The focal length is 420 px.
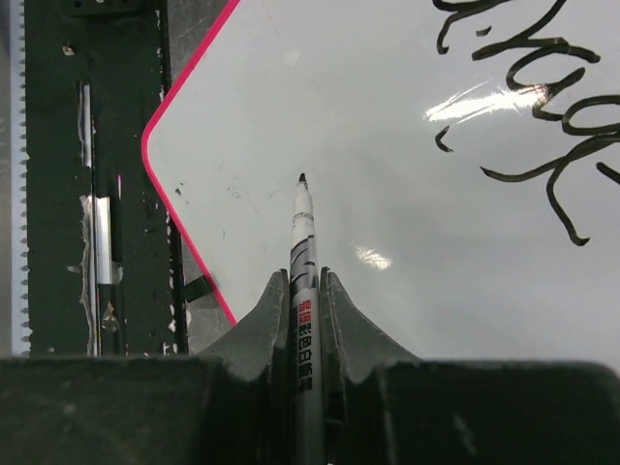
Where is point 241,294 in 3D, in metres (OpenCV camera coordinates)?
(-0.046, 0.042, 0.284)

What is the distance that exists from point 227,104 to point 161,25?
16.6 cm

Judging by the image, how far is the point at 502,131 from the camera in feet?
0.58

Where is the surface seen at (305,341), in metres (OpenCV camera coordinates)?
(-0.001, 0.023, 0.089)

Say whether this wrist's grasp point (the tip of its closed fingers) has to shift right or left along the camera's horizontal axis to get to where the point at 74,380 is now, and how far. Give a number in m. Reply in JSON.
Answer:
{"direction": "left", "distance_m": 0.018}

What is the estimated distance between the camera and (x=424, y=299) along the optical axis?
0.691 ft

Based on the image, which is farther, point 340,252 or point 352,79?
point 340,252

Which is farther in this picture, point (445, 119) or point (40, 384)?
point (445, 119)

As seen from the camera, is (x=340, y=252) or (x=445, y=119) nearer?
(x=445, y=119)

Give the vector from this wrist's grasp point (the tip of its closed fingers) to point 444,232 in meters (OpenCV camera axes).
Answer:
(0.065, -0.017, 0.049)

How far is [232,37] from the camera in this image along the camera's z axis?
24.1cm

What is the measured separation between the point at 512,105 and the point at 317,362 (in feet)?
0.49

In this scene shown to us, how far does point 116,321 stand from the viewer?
0.32 m

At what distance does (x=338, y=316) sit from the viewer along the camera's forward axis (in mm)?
98

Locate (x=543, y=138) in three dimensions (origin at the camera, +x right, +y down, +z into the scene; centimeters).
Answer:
(9.5, -3.8, 16.8)

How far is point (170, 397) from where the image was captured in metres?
0.03

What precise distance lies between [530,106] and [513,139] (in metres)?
0.01

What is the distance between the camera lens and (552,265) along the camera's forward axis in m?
0.18

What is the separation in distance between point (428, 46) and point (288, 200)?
11.0 centimetres

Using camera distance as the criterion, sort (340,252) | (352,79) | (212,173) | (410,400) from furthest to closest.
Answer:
(212,173)
(340,252)
(352,79)
(410,400)

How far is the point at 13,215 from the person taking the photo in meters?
0.34

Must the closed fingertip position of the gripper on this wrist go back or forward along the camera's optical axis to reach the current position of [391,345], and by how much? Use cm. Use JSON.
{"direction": "back", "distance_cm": 6.7}

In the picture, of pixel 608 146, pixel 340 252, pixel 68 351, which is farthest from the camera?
pixel 68 351

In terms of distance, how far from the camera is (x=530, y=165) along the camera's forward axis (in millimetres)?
173

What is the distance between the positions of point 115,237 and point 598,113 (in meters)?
0.32

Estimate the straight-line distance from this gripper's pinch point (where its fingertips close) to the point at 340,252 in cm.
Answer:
8.6
